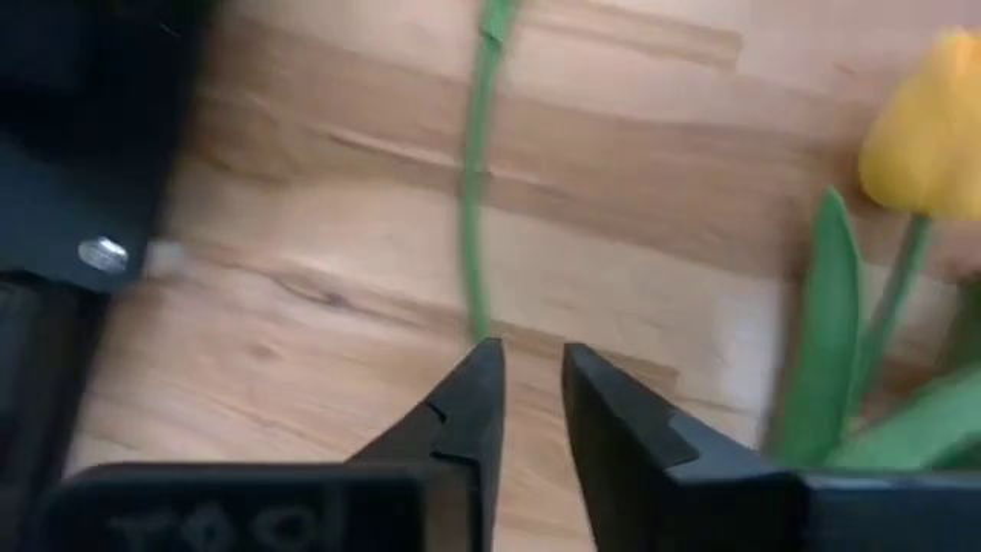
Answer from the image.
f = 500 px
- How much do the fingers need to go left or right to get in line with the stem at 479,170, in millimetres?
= 15 left
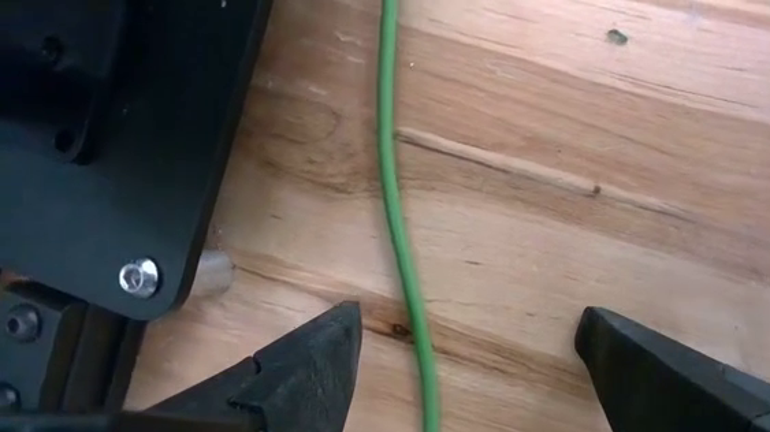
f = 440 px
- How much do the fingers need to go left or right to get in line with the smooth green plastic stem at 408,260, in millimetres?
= 18 left
